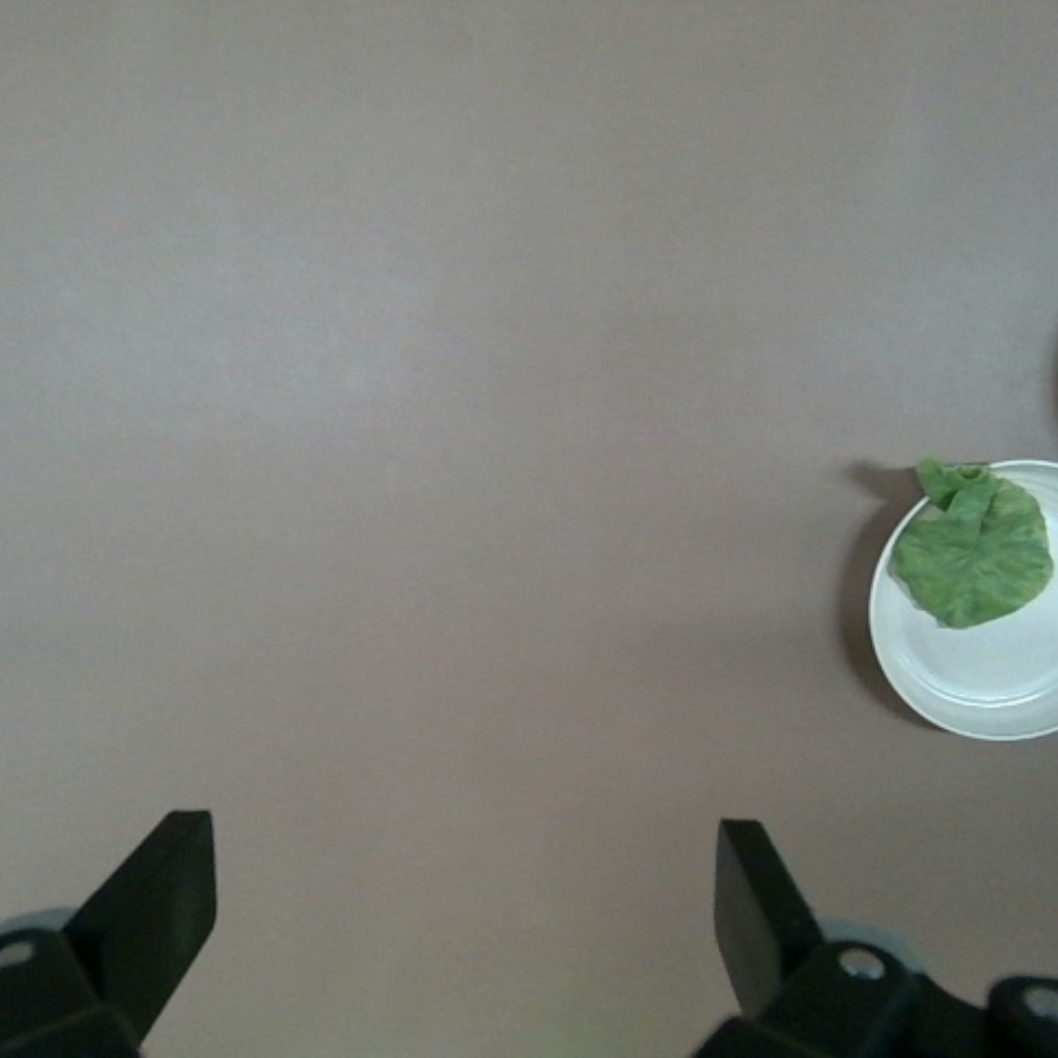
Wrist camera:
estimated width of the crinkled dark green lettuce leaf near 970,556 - 10.9 centimetres
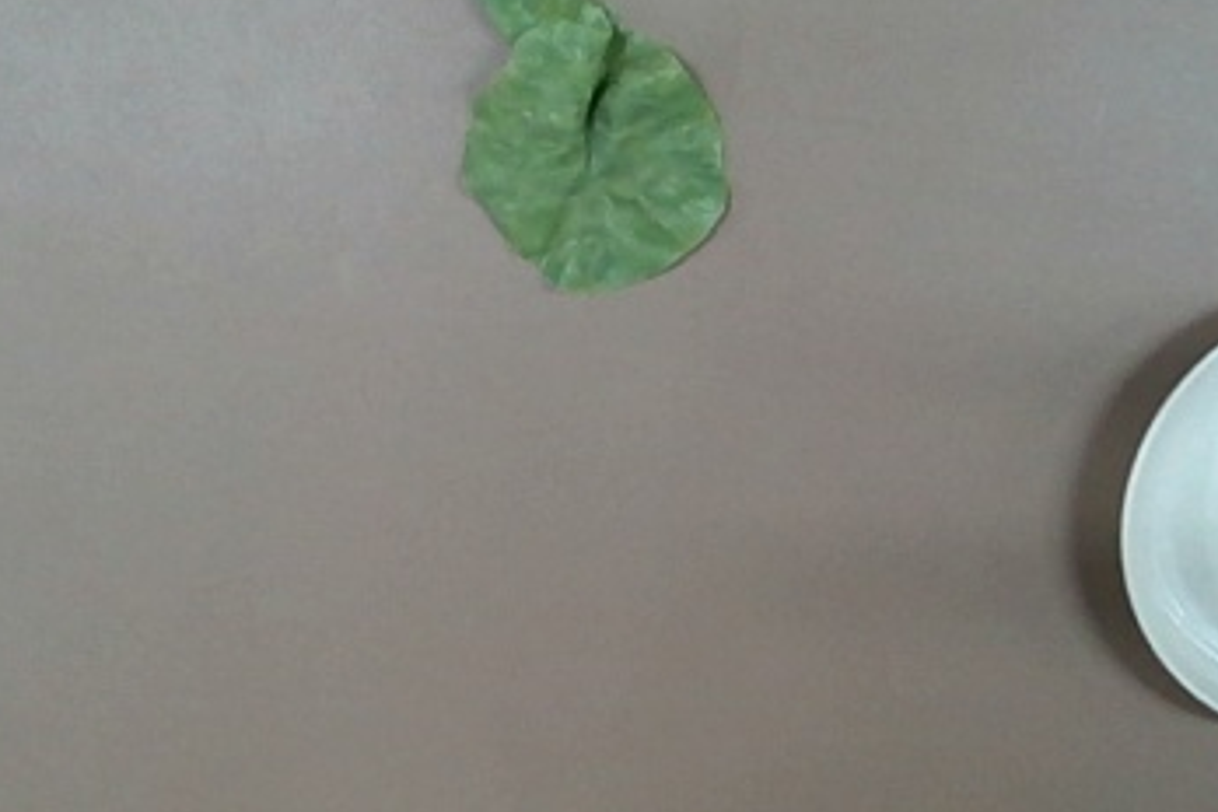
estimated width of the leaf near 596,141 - 10.3 centimetres
